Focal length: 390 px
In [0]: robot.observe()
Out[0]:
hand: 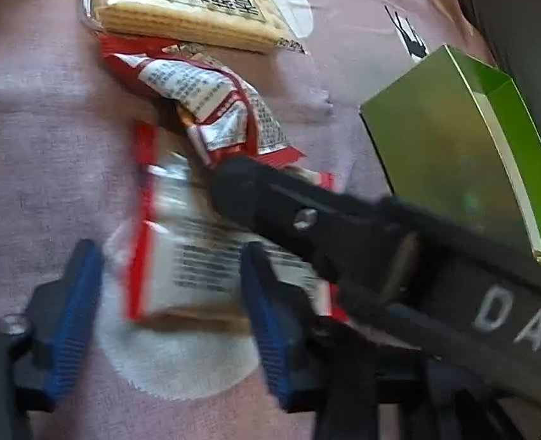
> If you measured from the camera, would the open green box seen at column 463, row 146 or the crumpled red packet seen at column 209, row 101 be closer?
crumpled red packet
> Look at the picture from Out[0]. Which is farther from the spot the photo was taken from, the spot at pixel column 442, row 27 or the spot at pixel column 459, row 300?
spot at pixel column 442, row 27
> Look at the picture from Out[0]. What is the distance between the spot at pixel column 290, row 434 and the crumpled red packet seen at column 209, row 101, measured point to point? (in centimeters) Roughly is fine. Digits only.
13
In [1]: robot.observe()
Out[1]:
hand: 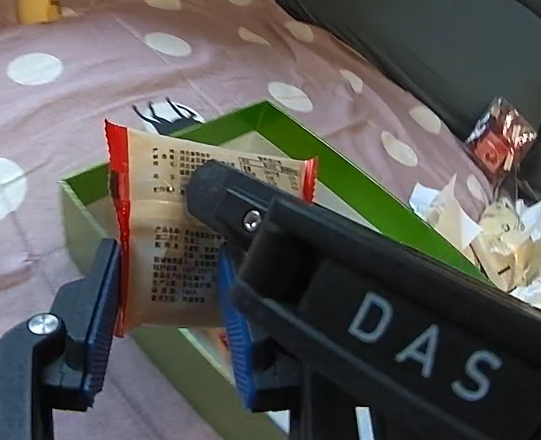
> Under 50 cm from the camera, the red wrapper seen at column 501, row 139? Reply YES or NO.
NO
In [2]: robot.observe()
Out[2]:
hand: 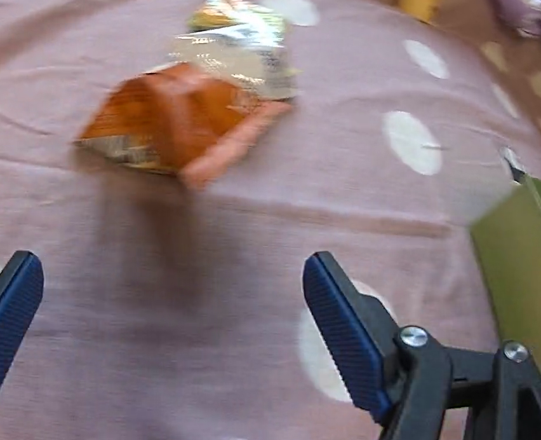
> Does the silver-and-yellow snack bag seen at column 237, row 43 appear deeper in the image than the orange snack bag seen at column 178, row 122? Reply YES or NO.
YES
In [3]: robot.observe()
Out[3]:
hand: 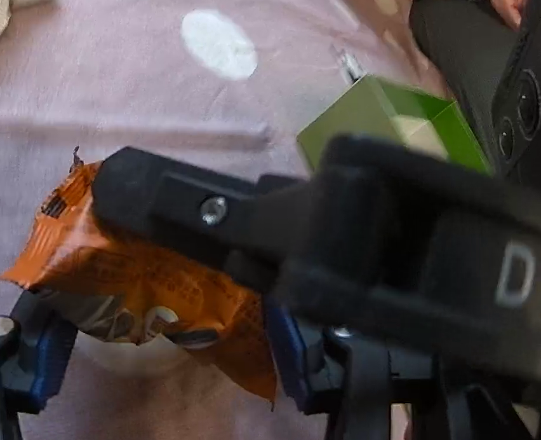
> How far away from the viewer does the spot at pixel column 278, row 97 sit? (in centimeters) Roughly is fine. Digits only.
29
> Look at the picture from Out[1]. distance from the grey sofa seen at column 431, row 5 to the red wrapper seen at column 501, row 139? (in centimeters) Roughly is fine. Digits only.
31
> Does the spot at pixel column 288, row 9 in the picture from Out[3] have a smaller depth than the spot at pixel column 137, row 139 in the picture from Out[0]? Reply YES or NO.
NO
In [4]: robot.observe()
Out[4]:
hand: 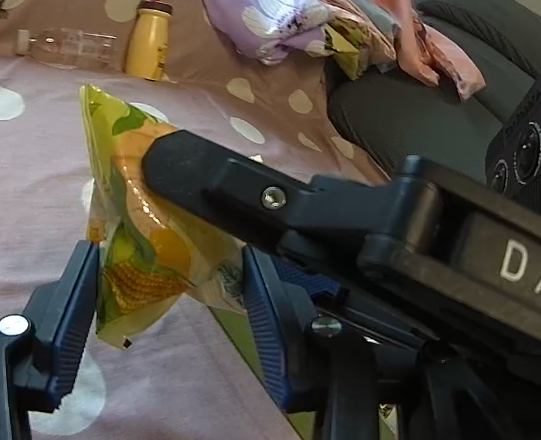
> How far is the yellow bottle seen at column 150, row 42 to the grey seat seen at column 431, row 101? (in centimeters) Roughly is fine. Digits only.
71
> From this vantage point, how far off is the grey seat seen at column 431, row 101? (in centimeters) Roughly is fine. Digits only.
92
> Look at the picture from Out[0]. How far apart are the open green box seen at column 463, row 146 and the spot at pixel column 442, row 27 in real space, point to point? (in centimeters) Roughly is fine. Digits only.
42
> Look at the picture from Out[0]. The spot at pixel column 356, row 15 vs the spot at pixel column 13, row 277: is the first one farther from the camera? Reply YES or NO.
YES
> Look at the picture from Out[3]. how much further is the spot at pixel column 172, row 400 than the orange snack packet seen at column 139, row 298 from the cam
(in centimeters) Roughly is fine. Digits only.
5
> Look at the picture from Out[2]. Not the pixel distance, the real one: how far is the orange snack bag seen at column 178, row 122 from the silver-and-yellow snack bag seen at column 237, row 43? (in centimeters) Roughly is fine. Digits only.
10
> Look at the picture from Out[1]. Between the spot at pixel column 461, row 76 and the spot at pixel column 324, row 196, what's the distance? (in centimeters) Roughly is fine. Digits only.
53
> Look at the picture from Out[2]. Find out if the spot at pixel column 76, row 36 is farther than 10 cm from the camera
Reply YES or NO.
YES
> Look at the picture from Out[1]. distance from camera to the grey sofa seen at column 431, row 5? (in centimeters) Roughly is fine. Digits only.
68
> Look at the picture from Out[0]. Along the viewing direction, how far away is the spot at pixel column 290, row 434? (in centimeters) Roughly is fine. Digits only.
14
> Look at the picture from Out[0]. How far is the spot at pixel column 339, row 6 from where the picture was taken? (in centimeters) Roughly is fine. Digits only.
28
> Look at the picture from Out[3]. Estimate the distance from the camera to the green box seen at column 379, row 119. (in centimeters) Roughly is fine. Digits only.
23
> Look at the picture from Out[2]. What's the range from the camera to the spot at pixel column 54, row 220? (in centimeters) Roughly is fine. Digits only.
17
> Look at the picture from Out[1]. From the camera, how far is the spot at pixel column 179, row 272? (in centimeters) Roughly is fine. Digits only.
12
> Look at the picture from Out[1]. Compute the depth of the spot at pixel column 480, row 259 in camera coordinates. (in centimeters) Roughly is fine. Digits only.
46
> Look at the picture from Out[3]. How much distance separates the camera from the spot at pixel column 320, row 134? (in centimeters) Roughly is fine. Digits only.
26
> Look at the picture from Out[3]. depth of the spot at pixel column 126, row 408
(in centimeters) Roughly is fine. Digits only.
13
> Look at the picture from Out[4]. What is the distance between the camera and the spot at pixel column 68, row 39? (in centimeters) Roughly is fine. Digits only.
50
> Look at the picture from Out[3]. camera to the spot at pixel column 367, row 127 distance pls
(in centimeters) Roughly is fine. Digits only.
23
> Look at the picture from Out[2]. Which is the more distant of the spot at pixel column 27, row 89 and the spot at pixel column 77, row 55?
spot at pixel column 77, row 55
